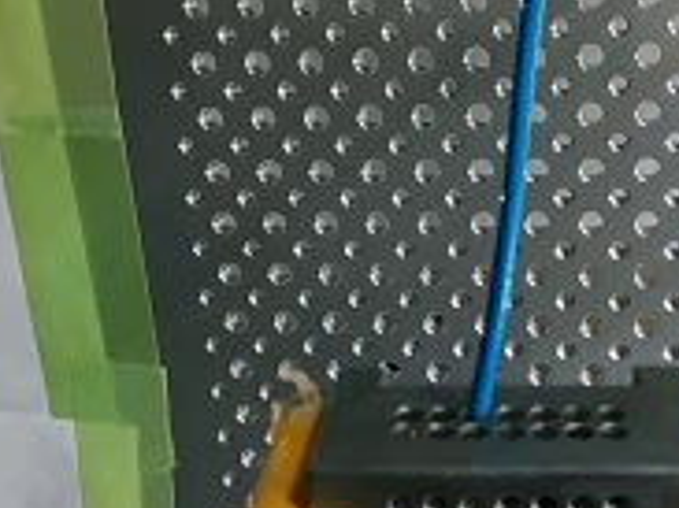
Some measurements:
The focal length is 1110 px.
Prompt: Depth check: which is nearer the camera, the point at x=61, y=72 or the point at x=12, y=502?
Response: The point at x=61, y=72

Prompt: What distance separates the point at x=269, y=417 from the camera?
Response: Approximately 45.7 centimetres

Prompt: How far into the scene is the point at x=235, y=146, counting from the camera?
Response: Approximately 42.6 centimetres

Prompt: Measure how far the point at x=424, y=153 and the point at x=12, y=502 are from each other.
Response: Approximately 24.3 centimetres

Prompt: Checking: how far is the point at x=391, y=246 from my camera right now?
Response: Approximately 42.1 centimetres

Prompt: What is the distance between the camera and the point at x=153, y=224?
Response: Approximately 44.3 centimetres

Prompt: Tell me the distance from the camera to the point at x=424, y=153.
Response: Approximately 40.7 centimetres

